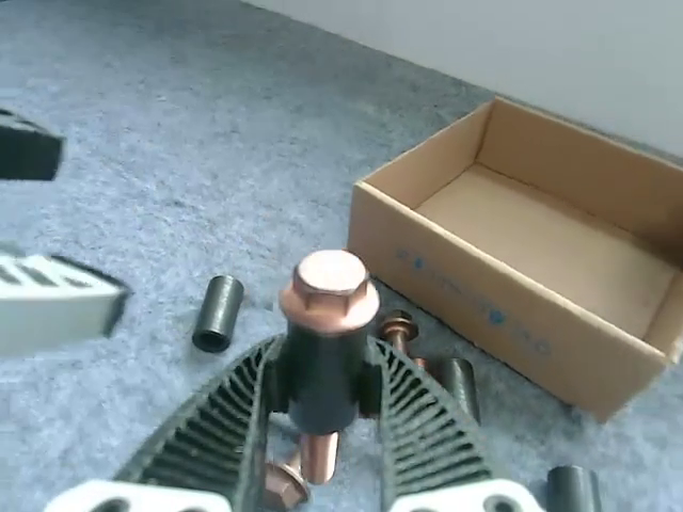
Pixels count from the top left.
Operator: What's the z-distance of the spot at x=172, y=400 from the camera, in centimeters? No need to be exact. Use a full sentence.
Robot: In camera coordinates, the spot at x=172, y=400 has a depth of 21 centimeters.
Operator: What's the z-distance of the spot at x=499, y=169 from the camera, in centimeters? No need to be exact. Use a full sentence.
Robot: In camera coordinates, the spot at x=499, y=169 has a depth of 34 centimeters.
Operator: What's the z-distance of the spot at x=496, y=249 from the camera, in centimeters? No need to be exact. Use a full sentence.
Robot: In camera coordinates, the spot at x=496, y=249 has a depth of 29 centimeters.
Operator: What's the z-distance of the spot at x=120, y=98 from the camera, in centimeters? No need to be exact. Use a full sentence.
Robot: In camera coordinates, the spot at x=120, y=98 has a depth of 39 centimeters.
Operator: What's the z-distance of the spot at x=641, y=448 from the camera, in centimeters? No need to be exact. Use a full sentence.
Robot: In camera coordinates, the spot at x=641, y=448 has a depth of 20 centimeters.
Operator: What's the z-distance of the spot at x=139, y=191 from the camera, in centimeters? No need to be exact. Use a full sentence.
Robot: In camera coordinates, the spot at x=139, y=191 has a depth of 31 centimeters.
